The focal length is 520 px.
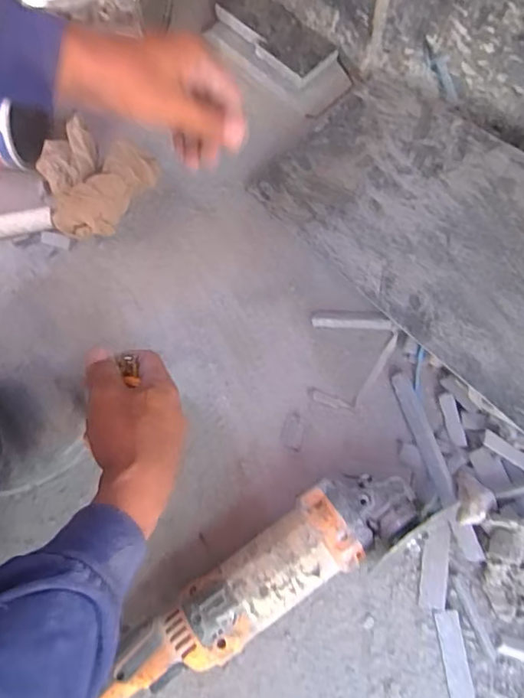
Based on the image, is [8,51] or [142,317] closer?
[8,51]

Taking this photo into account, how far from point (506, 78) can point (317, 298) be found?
0.967ft

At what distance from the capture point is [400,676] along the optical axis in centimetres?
46.8

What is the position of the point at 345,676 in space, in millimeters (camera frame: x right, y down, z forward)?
(76, 296, 469)

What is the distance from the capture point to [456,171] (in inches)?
21.24

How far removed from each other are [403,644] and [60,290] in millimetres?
507

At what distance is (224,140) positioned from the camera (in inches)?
17.29

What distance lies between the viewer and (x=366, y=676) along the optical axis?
46.9 centimetres

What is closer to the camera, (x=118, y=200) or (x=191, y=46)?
(x=191, y=46)

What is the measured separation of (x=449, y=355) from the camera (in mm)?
470

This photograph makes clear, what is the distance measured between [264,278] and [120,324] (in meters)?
0.17

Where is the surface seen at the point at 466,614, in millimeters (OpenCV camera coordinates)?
(190, 247, 481)

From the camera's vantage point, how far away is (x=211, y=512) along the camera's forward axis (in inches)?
20.34

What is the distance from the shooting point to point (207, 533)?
51.4cm

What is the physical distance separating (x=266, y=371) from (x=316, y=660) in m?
0.28

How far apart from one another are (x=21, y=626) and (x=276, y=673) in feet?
0.95

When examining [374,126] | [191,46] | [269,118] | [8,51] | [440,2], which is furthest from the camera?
[269,118]

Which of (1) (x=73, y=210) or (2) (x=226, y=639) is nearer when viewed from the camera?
(2) (x=226, y=639)

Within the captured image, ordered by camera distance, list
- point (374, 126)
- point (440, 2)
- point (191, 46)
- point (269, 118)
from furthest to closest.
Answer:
point (269, 118)
point (374, 126)
point (440, 2)
point (191, 46)

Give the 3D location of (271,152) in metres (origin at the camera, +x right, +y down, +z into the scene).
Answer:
(0.012, -0.241, 0.636)

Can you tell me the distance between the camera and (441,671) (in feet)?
1.54

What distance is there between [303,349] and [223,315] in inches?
3.86

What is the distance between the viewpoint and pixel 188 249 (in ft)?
2.00
